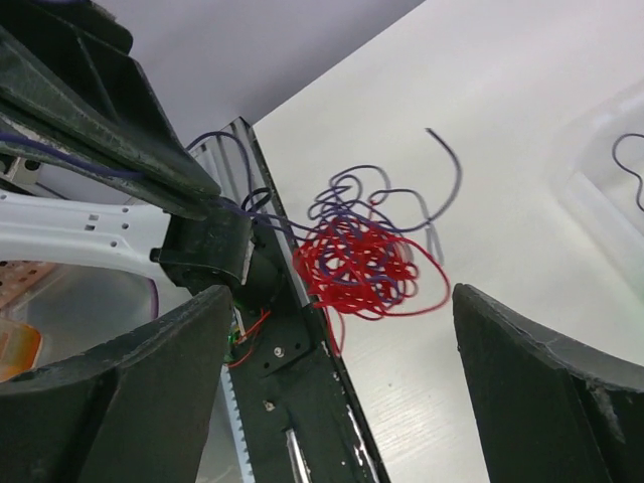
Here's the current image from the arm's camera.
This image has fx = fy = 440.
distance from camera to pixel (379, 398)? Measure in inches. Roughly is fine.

15 in.

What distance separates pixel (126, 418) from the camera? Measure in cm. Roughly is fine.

8 cm.

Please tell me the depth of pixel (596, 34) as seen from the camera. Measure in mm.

442 mm.

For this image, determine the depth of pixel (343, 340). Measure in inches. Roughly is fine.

Roughly 17 in from the viewpoint.

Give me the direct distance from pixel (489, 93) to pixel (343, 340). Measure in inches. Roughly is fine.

~12 in

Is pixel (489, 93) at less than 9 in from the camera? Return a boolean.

false

